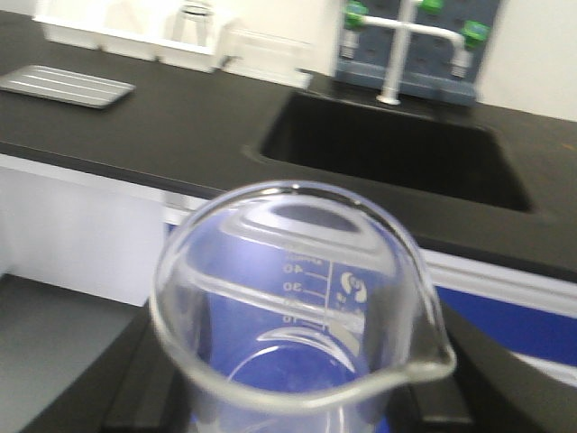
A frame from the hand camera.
I need to know: is the spot at x=471, y=68 nearer the camera than the silver tray at x=66, y=85 is? Return a boolean. Answer: False
I need to know: is the spot at x=44, y=334 nearer the camera than the spot at x=209, y=46 is? Return a boolean. Answer: False
I need to know: is the spot at x=212, y=100 nearer the camera than the spot at x=345, y=76 is? Return a boolean. Answer: True
